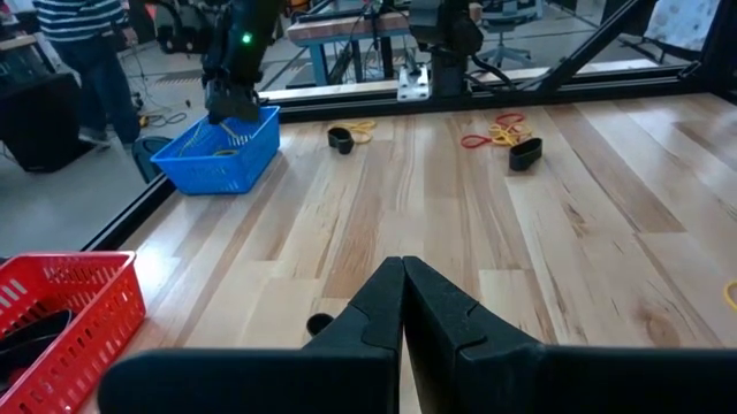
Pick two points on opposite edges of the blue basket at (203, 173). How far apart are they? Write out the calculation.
True size ≈ 15.5 cm
Opposite edges: (161, 168), (279, 144)
Size in the image = √((279 − 161)² + (168 − 144)²) = 120 px
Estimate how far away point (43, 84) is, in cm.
269.3
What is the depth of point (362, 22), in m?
1.475
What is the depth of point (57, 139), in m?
2.789
